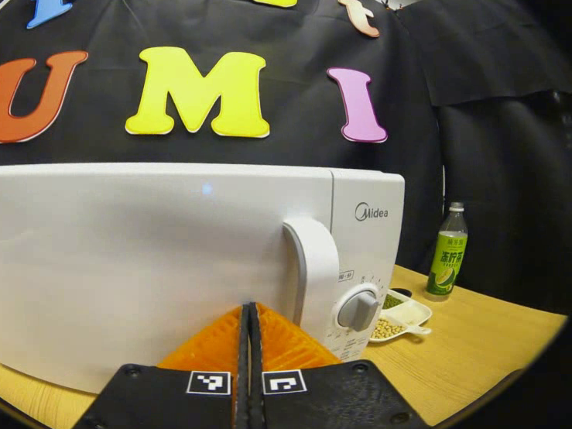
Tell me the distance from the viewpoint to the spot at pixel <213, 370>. Around 2.9 inches
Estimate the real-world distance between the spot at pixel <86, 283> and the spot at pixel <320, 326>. Around 5.5 inches
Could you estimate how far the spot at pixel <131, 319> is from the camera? Around 4.4 inches
